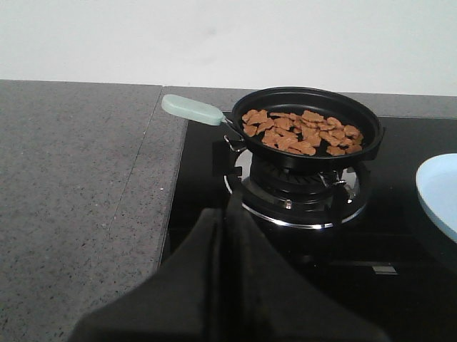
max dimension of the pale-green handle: 0.064 m.
